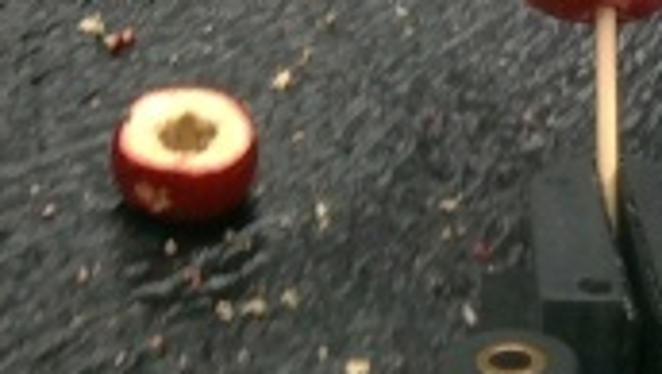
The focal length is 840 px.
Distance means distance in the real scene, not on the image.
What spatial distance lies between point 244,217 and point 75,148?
0.04 meters

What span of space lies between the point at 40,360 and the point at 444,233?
8.5 centimetres

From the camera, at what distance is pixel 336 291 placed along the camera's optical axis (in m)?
0.18

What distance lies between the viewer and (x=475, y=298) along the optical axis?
0.18 meters

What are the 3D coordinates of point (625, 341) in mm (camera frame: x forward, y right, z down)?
(76, 28, 15)

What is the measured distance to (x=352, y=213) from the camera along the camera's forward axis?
0.20 m

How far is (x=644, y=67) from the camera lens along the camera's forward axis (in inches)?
8.96

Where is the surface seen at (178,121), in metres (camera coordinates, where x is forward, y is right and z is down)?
(0.193, -0.031, -0.014)

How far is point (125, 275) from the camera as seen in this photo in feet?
0.60

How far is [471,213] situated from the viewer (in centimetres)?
19.9

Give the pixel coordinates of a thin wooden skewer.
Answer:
(606, 109)

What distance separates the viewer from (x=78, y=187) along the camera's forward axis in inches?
7.75

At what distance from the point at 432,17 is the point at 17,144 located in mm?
114

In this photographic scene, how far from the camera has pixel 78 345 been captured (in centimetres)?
16.8

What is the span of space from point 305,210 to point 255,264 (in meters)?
0.02
